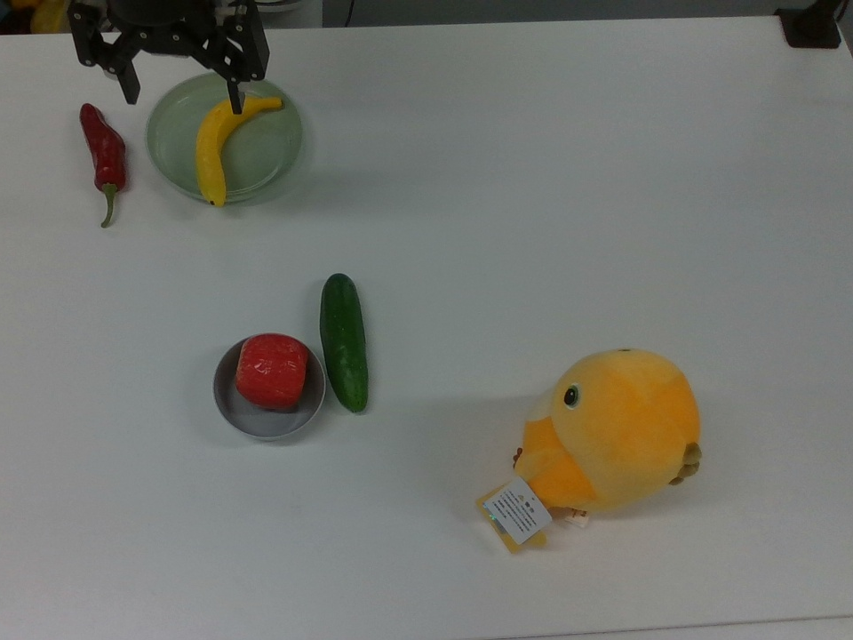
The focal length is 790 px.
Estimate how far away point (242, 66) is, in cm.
63.2
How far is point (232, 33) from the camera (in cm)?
59.6
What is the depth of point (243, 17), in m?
0.585
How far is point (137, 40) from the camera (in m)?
0.603
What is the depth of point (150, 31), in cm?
60.1
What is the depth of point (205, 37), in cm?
60.4
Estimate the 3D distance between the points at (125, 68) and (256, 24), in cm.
12.4
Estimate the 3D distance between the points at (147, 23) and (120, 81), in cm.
10.7
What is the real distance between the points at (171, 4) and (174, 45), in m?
0.052
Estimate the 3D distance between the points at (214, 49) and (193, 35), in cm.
2.4
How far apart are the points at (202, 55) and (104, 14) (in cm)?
7.9
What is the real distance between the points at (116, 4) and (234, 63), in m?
0.109
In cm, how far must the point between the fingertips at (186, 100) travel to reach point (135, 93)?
4.4
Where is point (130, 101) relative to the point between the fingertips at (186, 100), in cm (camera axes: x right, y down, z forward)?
-4.7, 0.3, -0.5
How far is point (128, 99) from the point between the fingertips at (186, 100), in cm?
4.8
